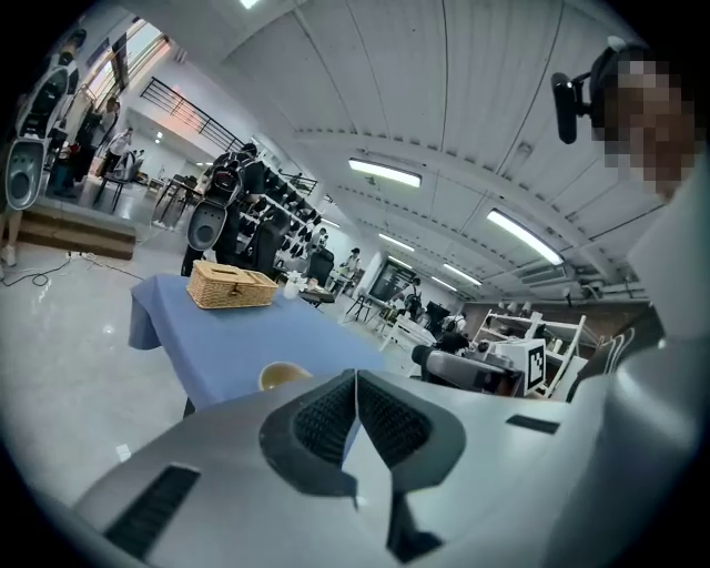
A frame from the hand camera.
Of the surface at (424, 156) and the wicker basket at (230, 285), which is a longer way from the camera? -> surface at (424, 156)
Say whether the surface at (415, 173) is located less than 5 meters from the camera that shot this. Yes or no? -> yes
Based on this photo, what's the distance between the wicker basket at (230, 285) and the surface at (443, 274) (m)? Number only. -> 4.96
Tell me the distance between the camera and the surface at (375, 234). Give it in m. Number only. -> 4.71
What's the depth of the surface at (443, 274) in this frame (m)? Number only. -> 4.43
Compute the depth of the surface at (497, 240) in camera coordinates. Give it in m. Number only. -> 2.49
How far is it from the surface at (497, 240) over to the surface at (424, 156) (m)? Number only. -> 2.09
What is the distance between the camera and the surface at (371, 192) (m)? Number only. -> 3.58
